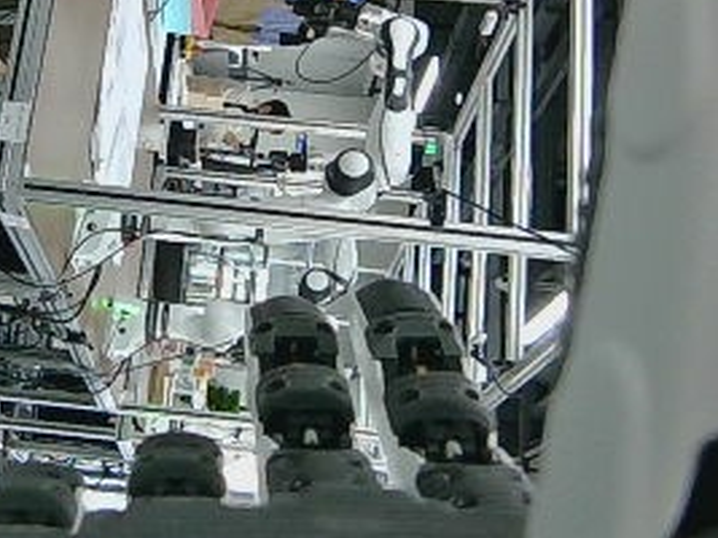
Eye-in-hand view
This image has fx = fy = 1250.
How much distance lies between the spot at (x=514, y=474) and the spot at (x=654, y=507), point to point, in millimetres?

approximately 125 mm

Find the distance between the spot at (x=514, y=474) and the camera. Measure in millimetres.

approximately 198 mm

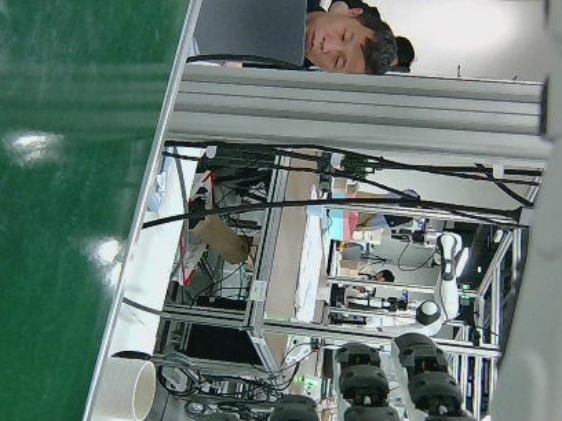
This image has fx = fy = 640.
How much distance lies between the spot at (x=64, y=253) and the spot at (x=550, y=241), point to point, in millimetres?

approximately 216 mm

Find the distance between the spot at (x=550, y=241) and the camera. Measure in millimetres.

approximately 74 mm

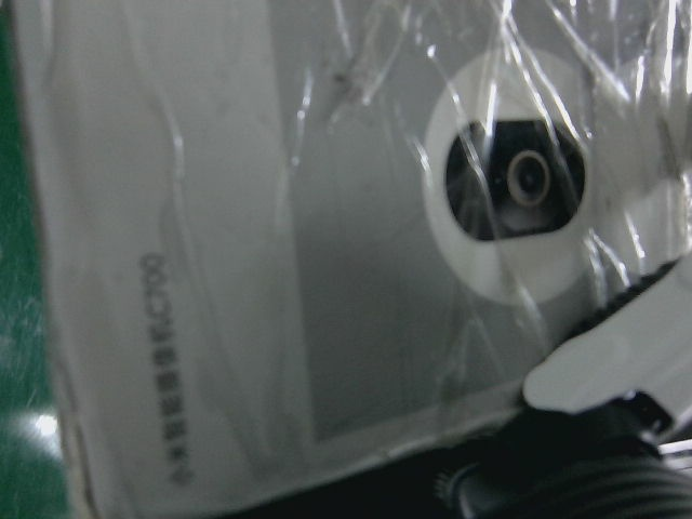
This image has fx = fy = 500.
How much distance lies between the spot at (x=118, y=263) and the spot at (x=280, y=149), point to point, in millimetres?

approximately 68 mm

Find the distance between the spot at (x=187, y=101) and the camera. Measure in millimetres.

approximately 169 mm

